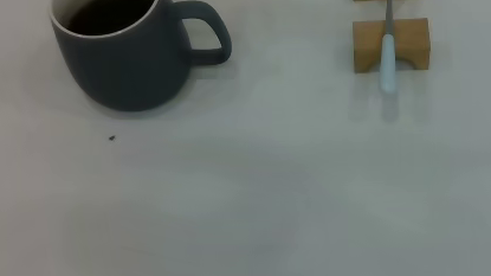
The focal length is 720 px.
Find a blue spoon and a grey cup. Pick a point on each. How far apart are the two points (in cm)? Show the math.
Blue spoon: pixel (386, 32), depth ≈ 56.9 cm
Grey cup: pixel (122, 37), depth ≈ 50.6 cm
Difference in the image plane ≈ 18.9 cm
Depth difference = 56.9 - 50.6 = 6.3 cm
Straight-line distance = √(difference in the image plane² + depth difference²) = √(18.9² + 6.3²) = 19.9 cm
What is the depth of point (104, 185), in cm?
54.1
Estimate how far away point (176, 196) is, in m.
0.535
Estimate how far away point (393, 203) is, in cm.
52.9
